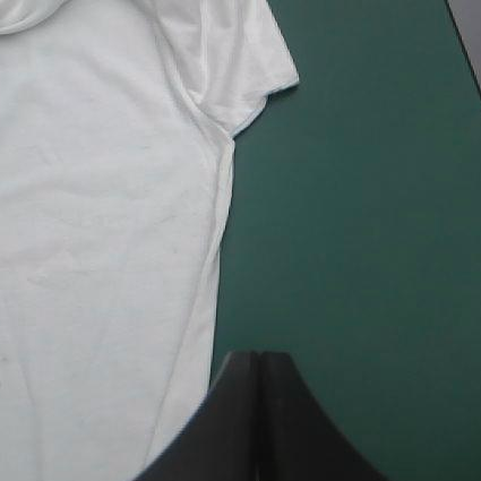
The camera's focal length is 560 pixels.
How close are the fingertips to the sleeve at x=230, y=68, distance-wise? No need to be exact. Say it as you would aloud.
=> Thirty-one centimetres.
